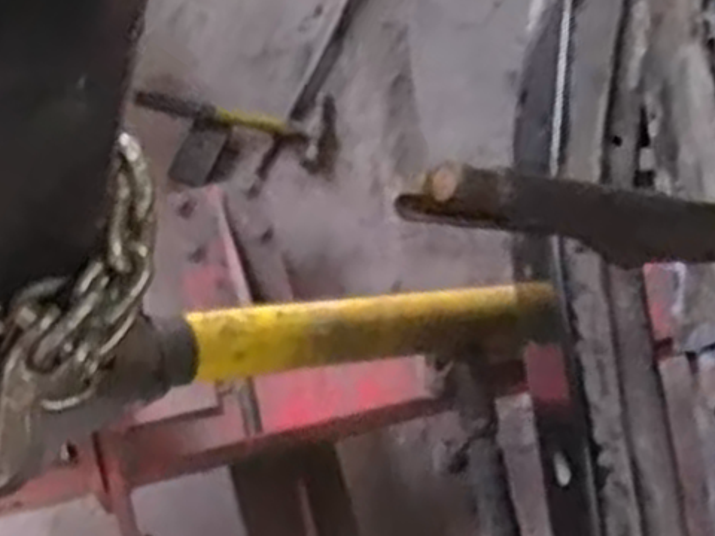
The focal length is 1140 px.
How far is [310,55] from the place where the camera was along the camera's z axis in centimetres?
151.7

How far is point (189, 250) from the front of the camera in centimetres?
131.6

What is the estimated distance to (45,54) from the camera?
14.03 inches

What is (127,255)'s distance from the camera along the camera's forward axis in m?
0.534

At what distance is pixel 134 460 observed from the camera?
114.3cm

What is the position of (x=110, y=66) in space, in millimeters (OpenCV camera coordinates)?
(-82, -66, 379)

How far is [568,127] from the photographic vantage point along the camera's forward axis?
2.376 ft

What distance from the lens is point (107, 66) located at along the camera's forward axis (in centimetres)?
37.7

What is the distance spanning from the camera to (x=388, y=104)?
4.953 ft

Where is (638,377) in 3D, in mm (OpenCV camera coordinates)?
(160, 65, 679)

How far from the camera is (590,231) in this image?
513 mm
